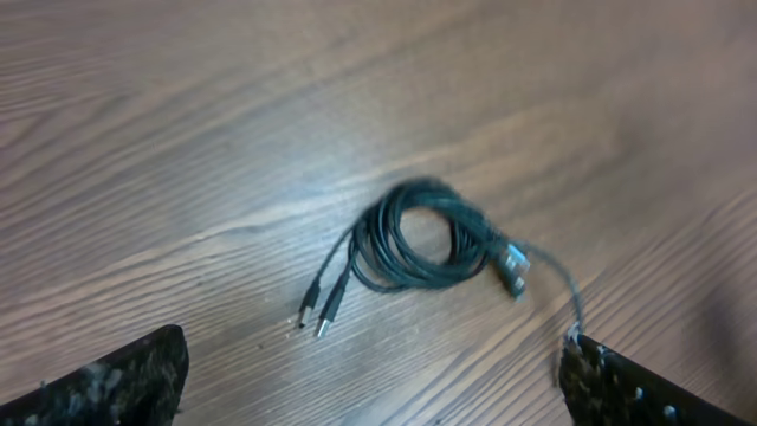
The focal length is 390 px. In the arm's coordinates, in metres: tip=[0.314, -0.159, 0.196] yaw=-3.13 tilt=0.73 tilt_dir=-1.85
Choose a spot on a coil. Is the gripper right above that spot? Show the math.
Coil: at (421, 234)
Where the gripper would land: (311, 320)
Offset right in the image ≈ 0.087 m
Offset up in the image ≈ 0.069 m
Image right, in the arm's axes = (cos(yaw), sin(yaw)) = (cos(-3.13), sin(-3.13)) = (-1.000, -0.012)
Image up, in the arm's axes = (-sin(yaw), cos(yaw)) = (0.012, -1.000)
Move = offset right * image right + offset up * image up = 0.087 * (-1.000, -0.012) + 0.069 * (0.012, -1.000) = (-0.086, -0.070) m
Target = tip + move = (0.314, -0.159) + (-0.086, -0.070) = (0.228, -0.229) m
Distance to move = sqrt((-0.086)^2 + (-0.070)^2) = 0.111 m
Lined up (within 0.02 m)? 0.111 >= 0.02, so no
